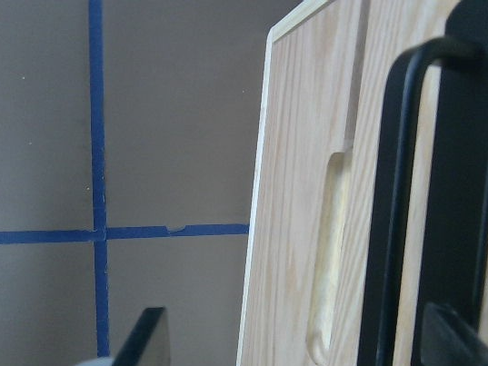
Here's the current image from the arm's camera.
Q: Up or down in the image to point at the bar at (394,227)? Answer in JSON.
A: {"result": "up"}
Q: Sideways move to line up with the bar at (394,227), please. (Unit: centimeters) Round it. Answer in JSON. Count right as positive.
A: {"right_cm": 3}
Q: What is the depth value of the bar at (394,227)? (Unit: centimeters) Round it. Answer in JSON.
A: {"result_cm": 14}
